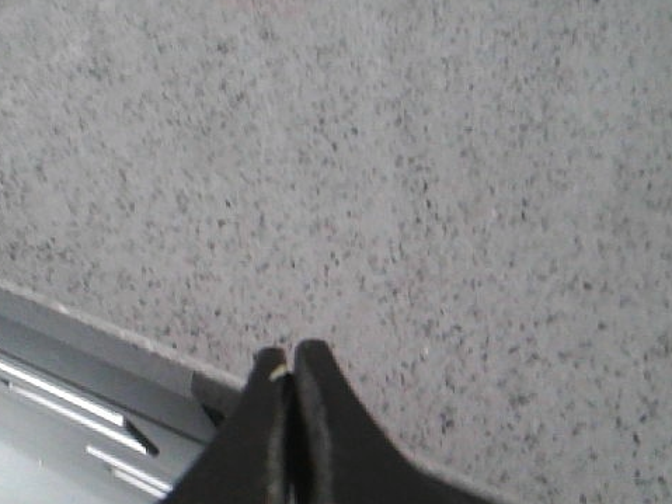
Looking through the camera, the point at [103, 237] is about 269 millimeters away.
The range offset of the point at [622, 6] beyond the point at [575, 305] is 75 millimeters.
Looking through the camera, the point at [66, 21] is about 351 millimeters away.
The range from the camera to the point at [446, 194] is 261 millimeters.
